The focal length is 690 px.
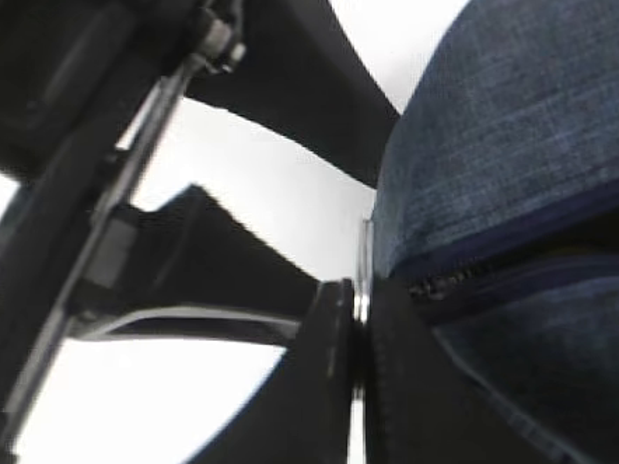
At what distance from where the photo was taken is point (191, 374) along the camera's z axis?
310mm

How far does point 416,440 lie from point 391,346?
21 millimetres

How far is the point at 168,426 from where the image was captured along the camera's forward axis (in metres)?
0.30

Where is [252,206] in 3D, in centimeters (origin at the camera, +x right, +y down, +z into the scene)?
(-2.7, -1.2, 33.0)

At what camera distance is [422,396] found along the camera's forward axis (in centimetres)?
8.3

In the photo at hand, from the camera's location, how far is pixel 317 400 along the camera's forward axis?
8.3cm

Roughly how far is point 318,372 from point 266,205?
0.24 metres

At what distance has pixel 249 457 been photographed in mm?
72

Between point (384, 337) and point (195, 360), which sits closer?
point (384, 337)

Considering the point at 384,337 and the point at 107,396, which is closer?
the point at 384,337

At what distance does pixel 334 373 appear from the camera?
89mm

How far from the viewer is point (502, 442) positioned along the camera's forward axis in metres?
0.07

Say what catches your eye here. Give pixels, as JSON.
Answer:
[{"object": "bag", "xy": [587, 84]}, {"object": "silver zipper pull ring", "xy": [360, 260]}]

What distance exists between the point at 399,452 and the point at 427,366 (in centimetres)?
1.9

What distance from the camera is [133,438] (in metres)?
0.30

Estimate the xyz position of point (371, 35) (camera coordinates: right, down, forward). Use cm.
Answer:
(3.5, -11.0, 37.9)

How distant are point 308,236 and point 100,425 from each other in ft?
0.39
